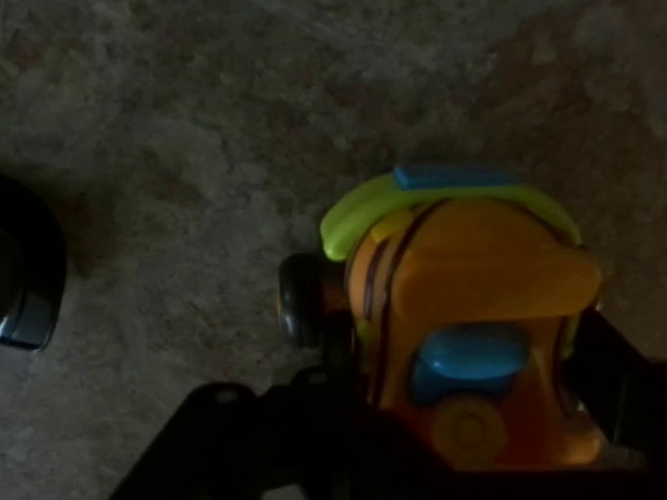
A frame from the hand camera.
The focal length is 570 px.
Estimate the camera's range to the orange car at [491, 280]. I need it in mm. I'd estimate 130 mm.
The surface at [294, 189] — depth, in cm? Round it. Estimated at 18 cm.
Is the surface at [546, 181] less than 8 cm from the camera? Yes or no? no
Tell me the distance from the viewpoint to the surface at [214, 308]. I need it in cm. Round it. I'd say 19 cm.
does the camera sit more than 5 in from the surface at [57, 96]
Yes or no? yes
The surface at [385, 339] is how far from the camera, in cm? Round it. Its depth is about 14 cm.
